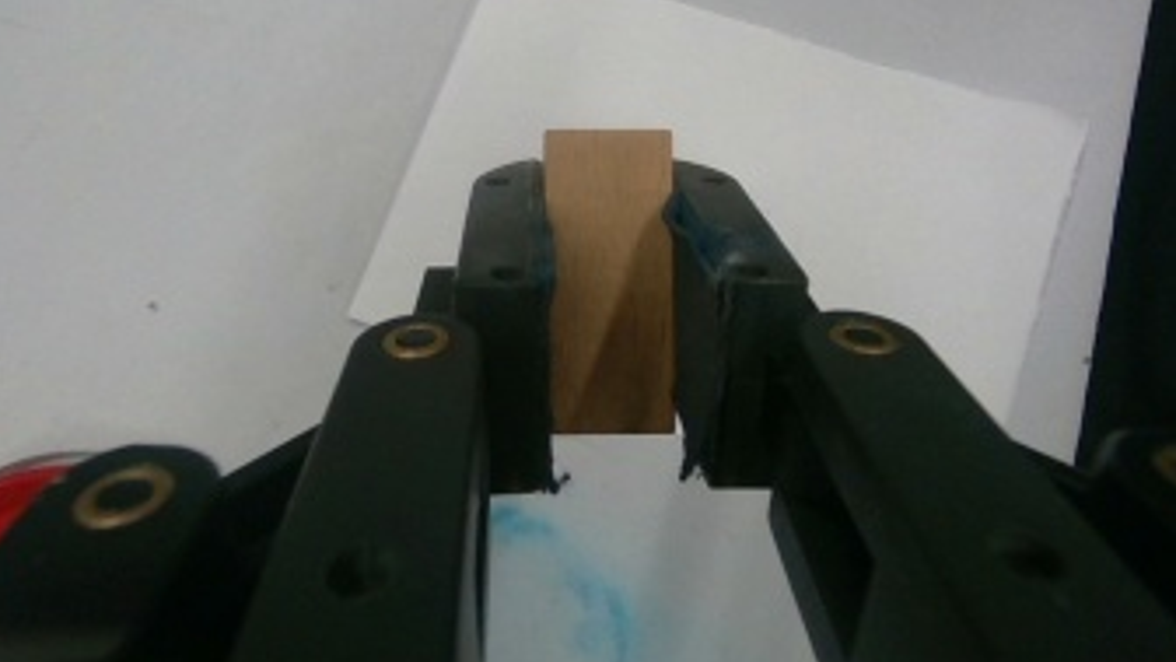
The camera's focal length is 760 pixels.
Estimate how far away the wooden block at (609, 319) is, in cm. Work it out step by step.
True size ≈ 3.9 cm
Edges: (606, 130), (612, 431)
Apparent size = √((612 − 606)² + (431 − 130)²) = 301 px
Distance from the camera = focal length × true size / apparent size = 760 × 3.9 / 301 = 9.8 cm
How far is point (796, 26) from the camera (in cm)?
19.3
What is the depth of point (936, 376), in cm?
7.1
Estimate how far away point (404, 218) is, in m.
0.184
